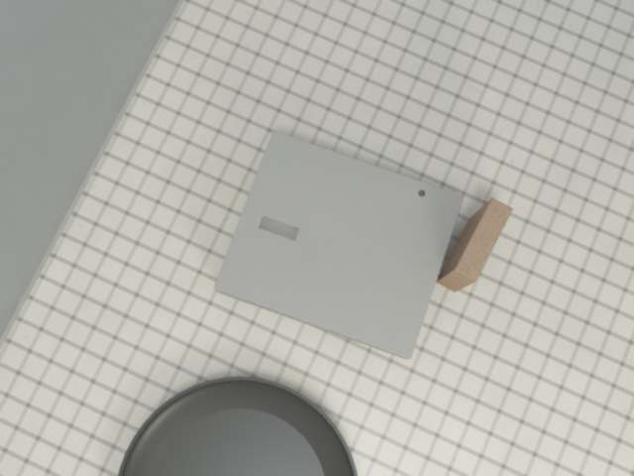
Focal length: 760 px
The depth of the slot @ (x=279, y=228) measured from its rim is 0.2 inches.
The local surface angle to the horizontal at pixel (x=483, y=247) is 0 degrees.
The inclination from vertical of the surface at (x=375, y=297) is 90 degrees.
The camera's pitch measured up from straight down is 10 degrees.
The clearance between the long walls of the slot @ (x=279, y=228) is 0.4 inches.
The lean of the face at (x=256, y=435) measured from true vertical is 90 degrees.
